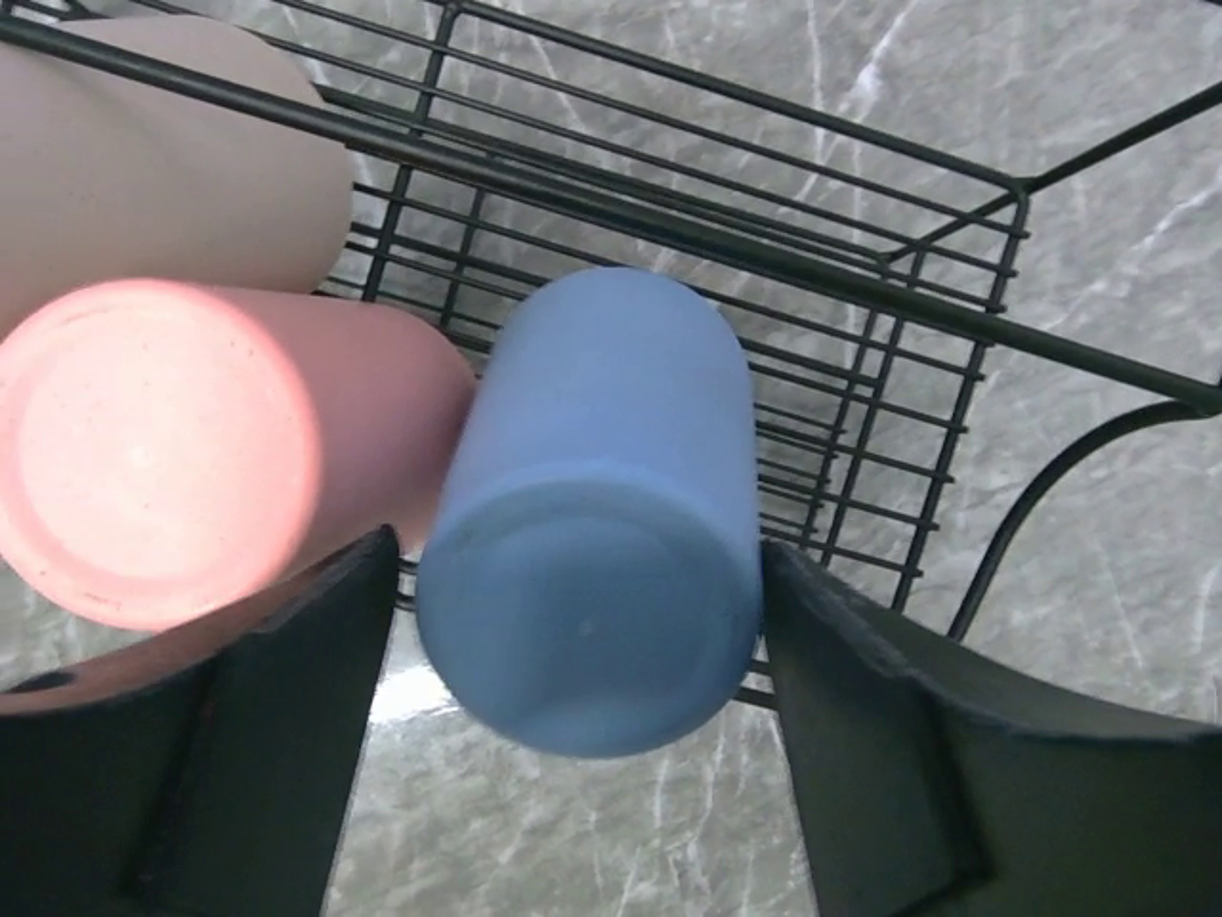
### As the camera sees it, on which side, right or left, is the beige cup seen at (172,153) free to be touched without a sideways swipe also catching the blue cup seen at (592,507)?
left

### Cutting the photo along a vertical line between the pink cup seen at (165,449) and the blue cup seen at (592,507), which half, left or right, would the pink cup seen at (165,449) end up in?
left

